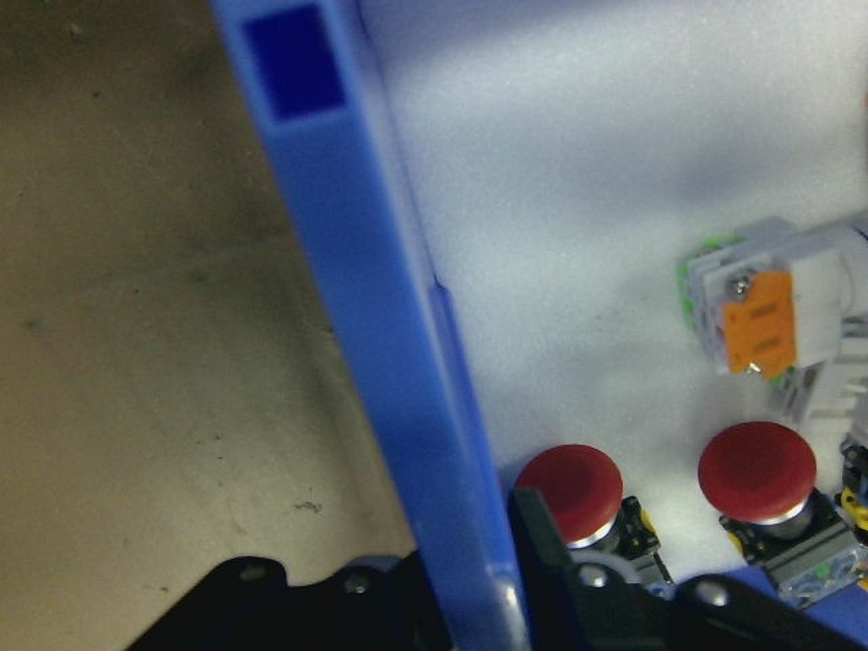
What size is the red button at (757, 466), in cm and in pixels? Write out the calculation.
Physical size ≈ 3.8 cm
Edge pixels: (757, 422), (757, 521)
Apparent size = 521 - 422 = 99 px
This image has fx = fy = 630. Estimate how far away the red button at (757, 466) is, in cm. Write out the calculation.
Depth = focal length · physical size / apparent size = 630 · 3.8 / 99 = 24.2 cm
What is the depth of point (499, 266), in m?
0.215
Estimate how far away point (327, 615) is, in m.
0.103
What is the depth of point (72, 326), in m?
0.222
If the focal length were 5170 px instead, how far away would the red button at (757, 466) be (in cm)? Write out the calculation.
Depth = focal length · physical size / apparent size = 5170 · 3.8 / 99 = 198.4 cm
